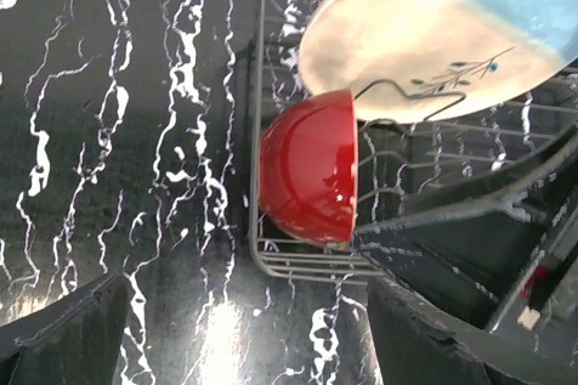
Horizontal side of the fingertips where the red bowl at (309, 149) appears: right
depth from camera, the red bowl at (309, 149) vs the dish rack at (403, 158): closer
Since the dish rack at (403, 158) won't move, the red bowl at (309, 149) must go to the right in the image to meet it.
